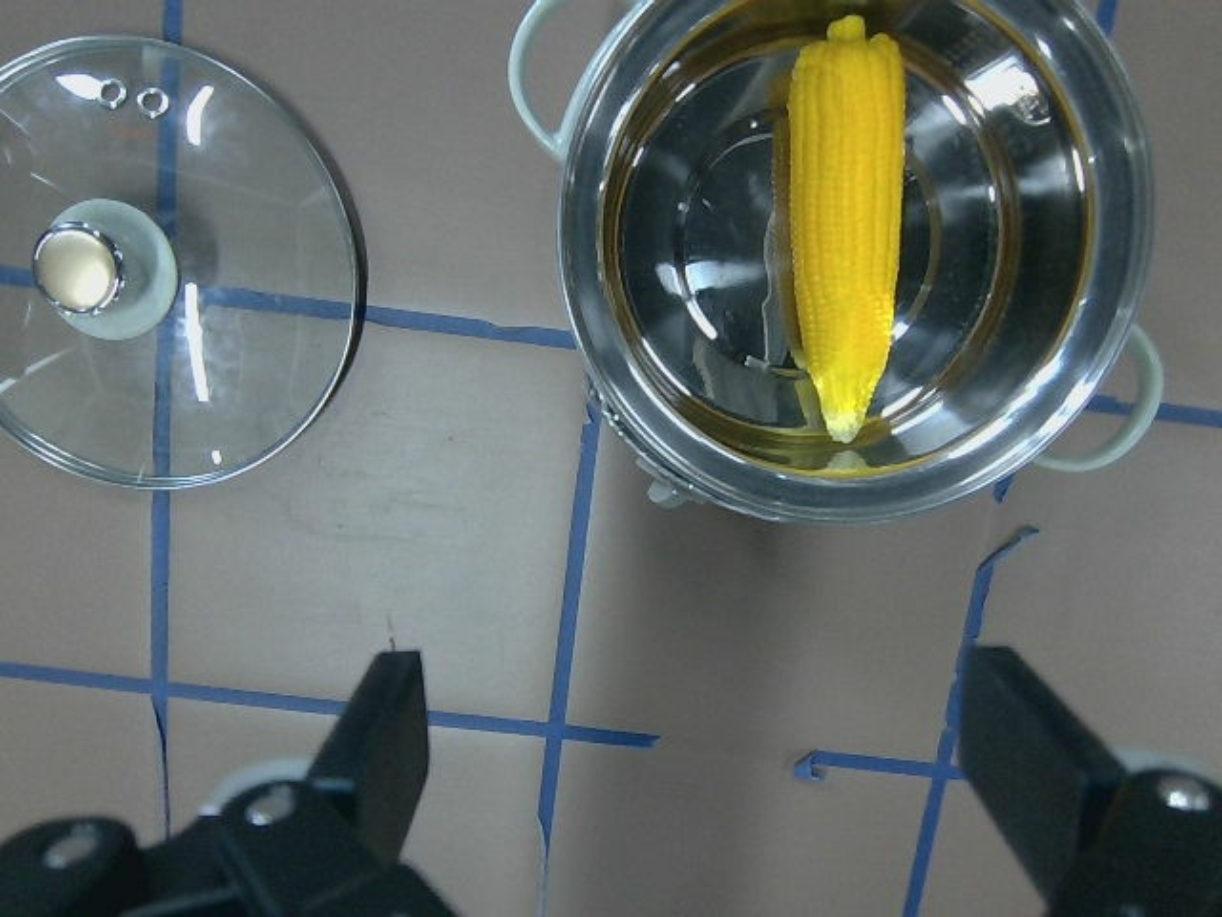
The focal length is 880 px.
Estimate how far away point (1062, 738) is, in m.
0.113
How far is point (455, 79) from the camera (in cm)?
46.2
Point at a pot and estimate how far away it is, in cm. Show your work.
Position in the image: (632, 430)
Opposite edges: (560, 260), (1146, 260)
Size in the image = 1146 - 560 = 586 px
Real size ≈ 23.1 cm
Depth = focal length × real size / size in the image = 880 × 23.1 / 586 = 34.7 cm
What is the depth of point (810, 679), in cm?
50.7
